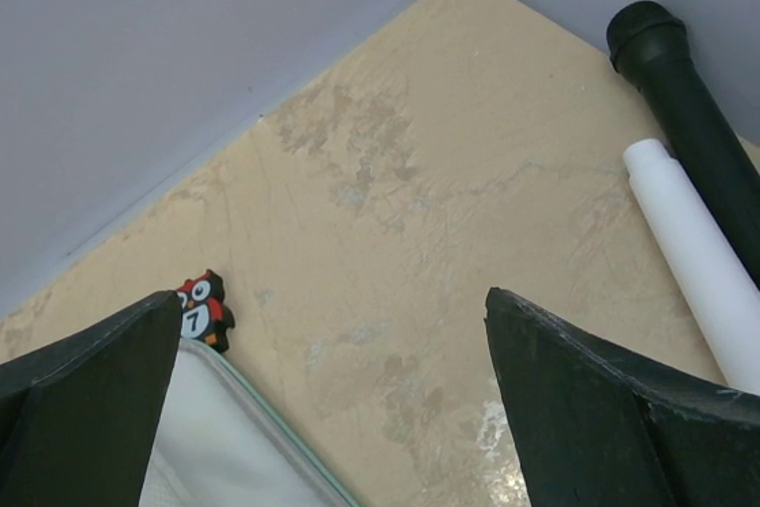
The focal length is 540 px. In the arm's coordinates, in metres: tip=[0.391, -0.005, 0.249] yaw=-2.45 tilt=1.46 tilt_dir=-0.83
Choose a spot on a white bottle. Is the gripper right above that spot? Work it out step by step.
White bottle: pixel (719, 290)
Going straight down, the gripper lands at: (487, 453)
Error right in the picture ≈ 0.140 m
Error up in the picture ≈ 0.066 m
Picture right, in the arm's axes = (cos(yaw), sin(yaw)) = (cos(-2.45), sin(-2.45)) = (-0.770, -0.638)
Picture up, in the arm's axes = (-sin(yaw), cos(yaw)) = (0.638, -0.770)
Move = error right × picture right + error up × picture up = 0.140 × (-0.770, -0.638) + 0.066 × (0.638, -0.770) = (-0.066, -0.140) m
Target = tip + move = (0.391, -0.005) + (-0.066, -0.140) = (0.325, -0.145) m
Length of the move = √((-0.066)² + (-0.140)²) = 0.155 m
Lined up (within 0.02 m)? 0.155 ≥ 0.02, so no
